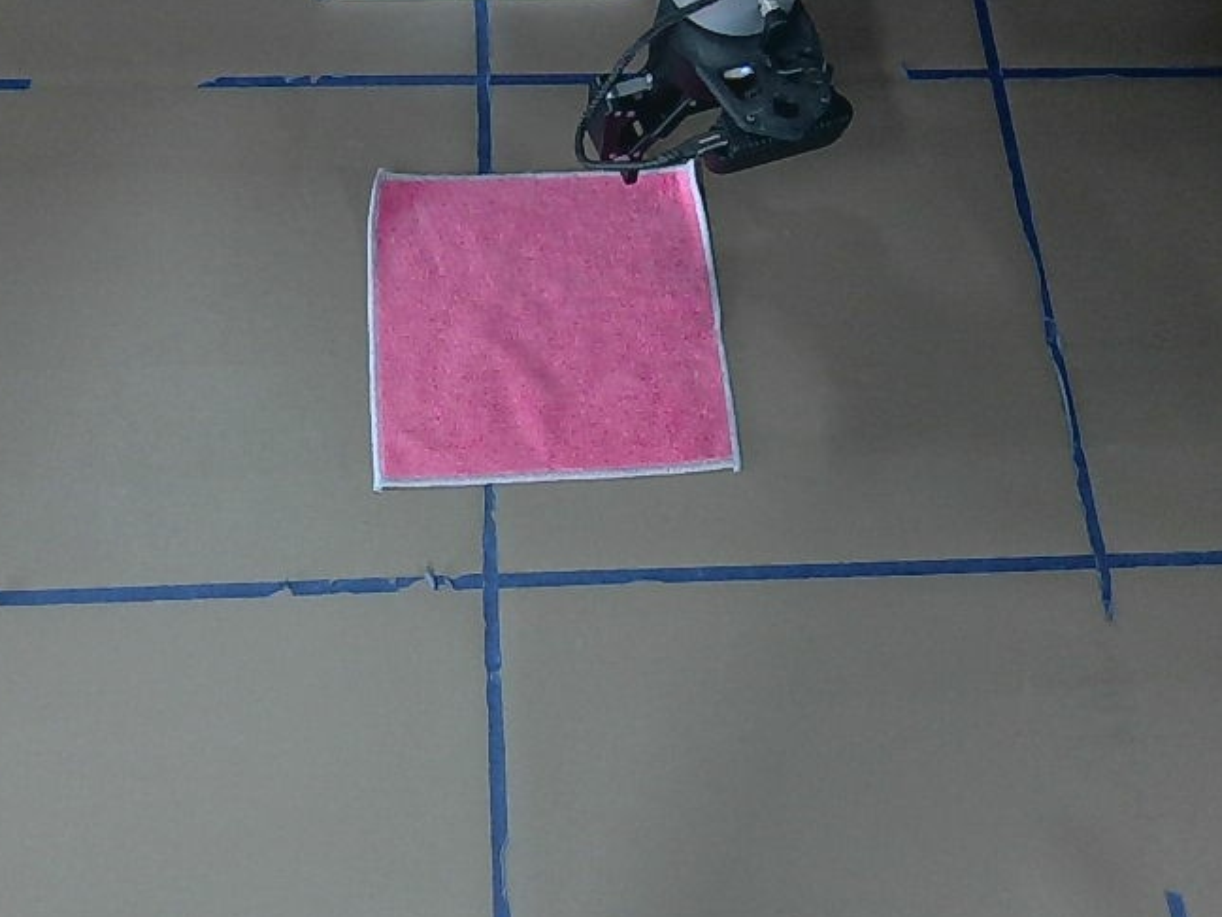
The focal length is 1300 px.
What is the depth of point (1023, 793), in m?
0.79
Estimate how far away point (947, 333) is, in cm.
92.4
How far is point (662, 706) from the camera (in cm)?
80.7
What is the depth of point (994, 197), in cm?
97.4
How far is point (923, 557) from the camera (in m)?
0.85
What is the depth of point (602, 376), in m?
0.90
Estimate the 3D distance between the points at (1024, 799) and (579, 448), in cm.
35.3
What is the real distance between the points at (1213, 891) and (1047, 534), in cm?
23.4
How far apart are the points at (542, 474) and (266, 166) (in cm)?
32.0
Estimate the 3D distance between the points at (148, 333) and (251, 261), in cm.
8.8
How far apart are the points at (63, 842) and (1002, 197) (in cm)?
77.3
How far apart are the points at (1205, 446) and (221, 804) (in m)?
0.69
